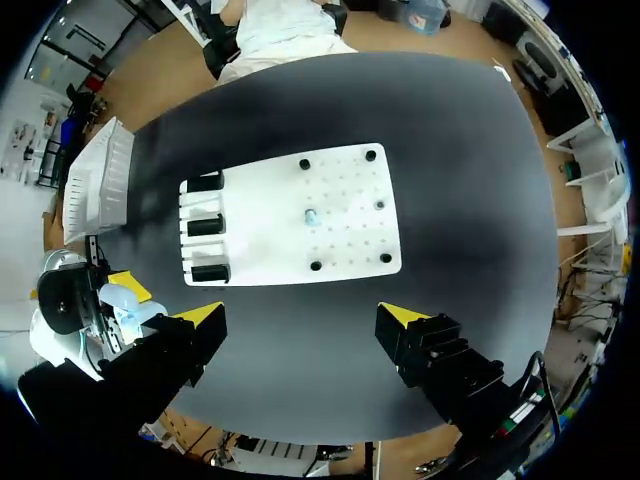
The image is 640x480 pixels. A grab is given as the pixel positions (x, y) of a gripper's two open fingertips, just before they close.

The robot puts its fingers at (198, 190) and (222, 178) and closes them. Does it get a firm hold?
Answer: No

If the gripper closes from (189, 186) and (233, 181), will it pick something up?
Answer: Yes

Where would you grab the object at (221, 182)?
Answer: [[209, 199], [210, 170]]

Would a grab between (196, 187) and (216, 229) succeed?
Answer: No

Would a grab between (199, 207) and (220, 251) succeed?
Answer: Yes

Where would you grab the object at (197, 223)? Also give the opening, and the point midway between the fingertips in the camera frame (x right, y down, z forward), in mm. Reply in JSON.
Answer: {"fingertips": [[212, 211], [214, 243]], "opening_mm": 42, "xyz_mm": [-126, -8, 262]}

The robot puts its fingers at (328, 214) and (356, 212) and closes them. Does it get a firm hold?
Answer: No

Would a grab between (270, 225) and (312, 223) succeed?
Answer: No

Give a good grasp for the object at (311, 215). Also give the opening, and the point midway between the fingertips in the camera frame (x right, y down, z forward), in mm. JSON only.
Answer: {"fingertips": [[298, 218], [326, 215]], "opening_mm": 32, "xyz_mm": [5, -19, 243]}

